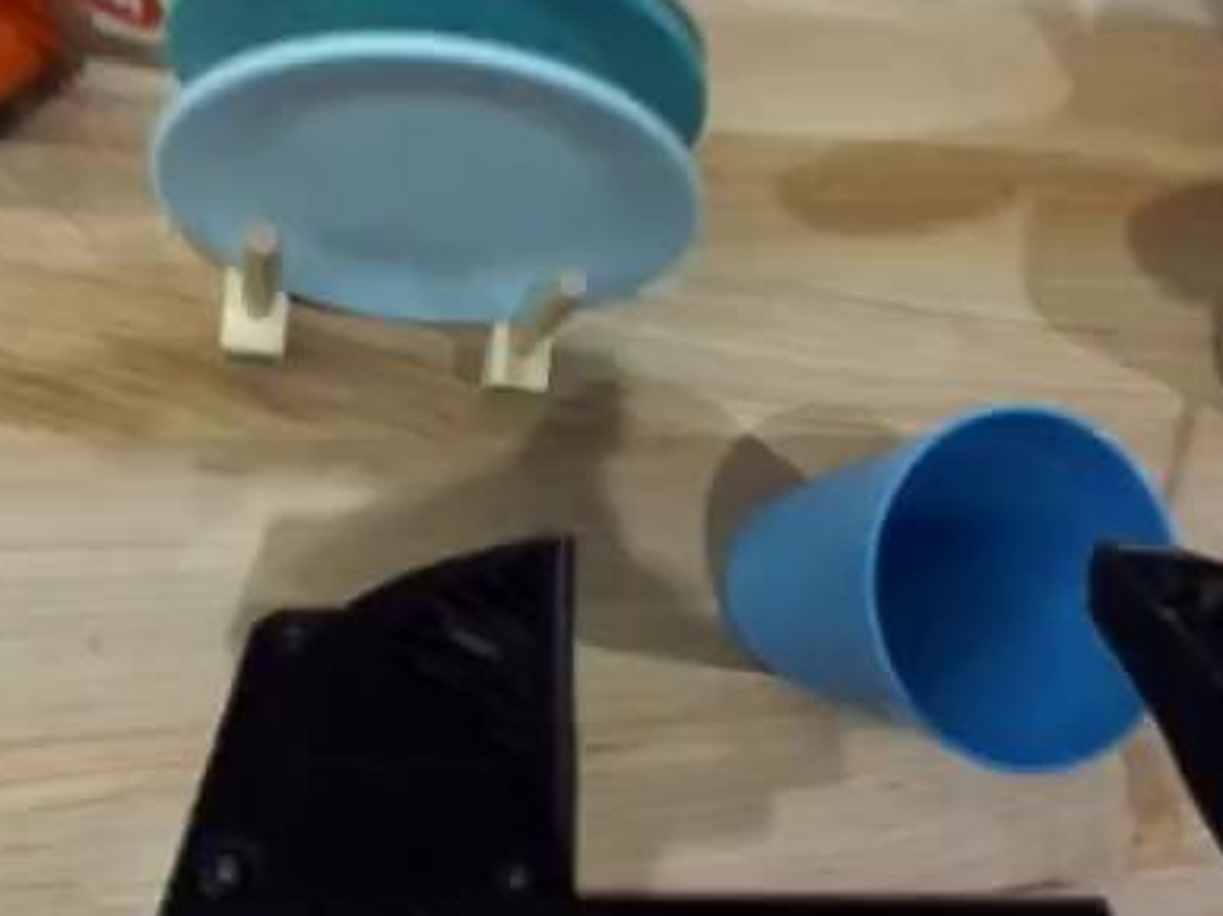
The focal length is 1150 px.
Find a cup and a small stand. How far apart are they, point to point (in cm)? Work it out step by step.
Cup: pixel (964, 584), depth: about 29.6 cm
Small stand: pixel (255, 302), depth: about 27.2 cm
Gap in the image plane: about 18.9 cm
Depth gap = 29.6 - 27.2 = 2.4 cm
Distance = sqrt(gap in the image plane^2 + depth gap^2) = sqrt(18.9^2 + 2.4^2) = 19.1 cm
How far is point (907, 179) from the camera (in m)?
0.359
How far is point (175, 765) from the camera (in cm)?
28.6
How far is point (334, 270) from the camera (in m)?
0.281
